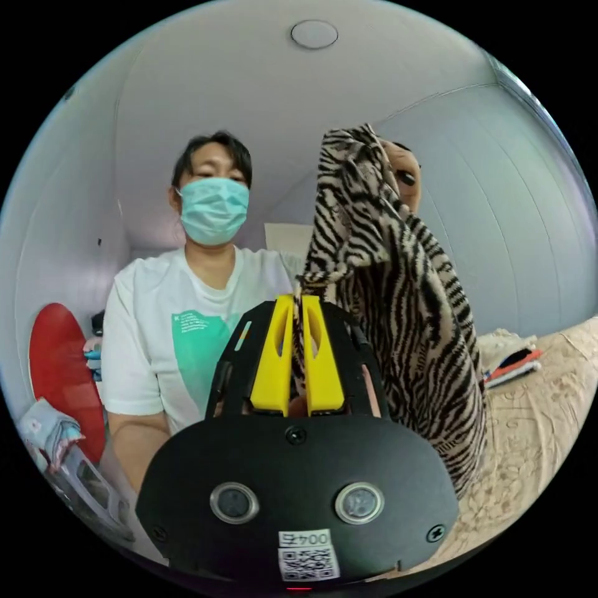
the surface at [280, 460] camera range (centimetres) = 3.9
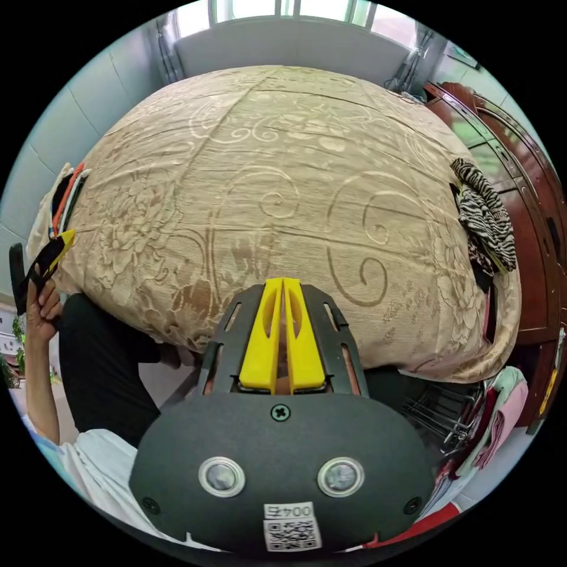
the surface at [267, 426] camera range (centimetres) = 4.2
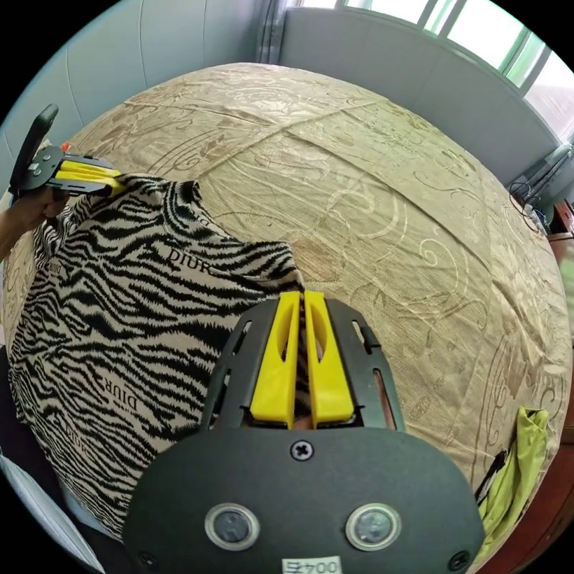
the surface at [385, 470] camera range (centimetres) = 3.3
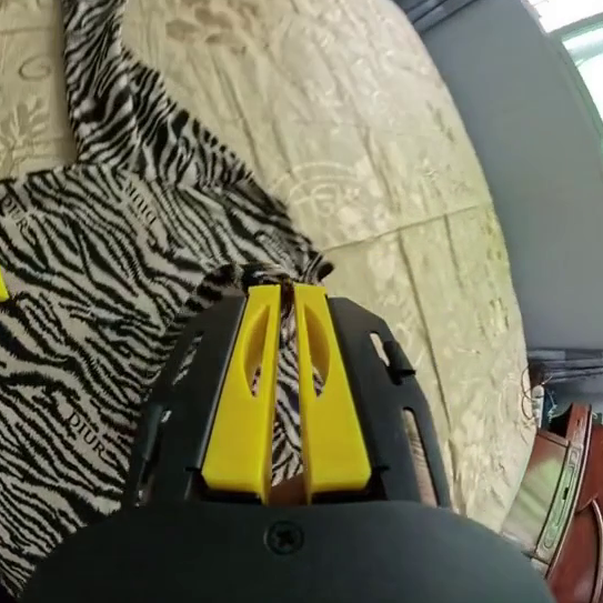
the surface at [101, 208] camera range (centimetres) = 33.6
